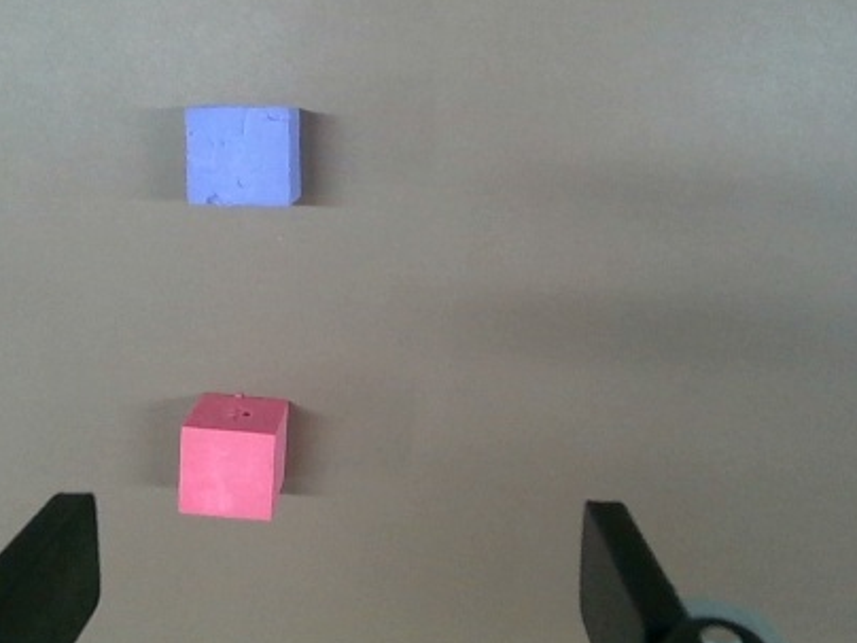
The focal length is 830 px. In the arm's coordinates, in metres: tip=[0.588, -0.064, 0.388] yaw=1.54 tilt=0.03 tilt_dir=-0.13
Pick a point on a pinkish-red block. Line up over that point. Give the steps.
Pinkish-red block: at (232, 444)
Going straight down, the gripper lands at: (379, 259)
Offset right in the picture ≈ -0.095 m
Offset up in the picture ≈ -0.108 m
Picture right, in the arm's axes = (cos(yaw), sin(yaw)) = (cos(1.54), sin(1.54)) = (0.031, 1.000)
Picture up, in the arm's axes = (-sin(yaw), cos(yaw)) = (-1.000, 0.031)
Move = offset right · picture right + offset up · picture up = -0.095 · (0.031, 1.000) + (-0.108) · (-1.000, 0.031) = (0.105, -0.098) m
New position = tip + move = (0.588, -0.064) + (0.105, -0.098) = (0.693, -0.162) m
Length of the move = √(0.105² + (-0.098)²) = 0.144 m
Lined up before moving (within 0.02 m)? 0.144 ≥ 0.02, so no
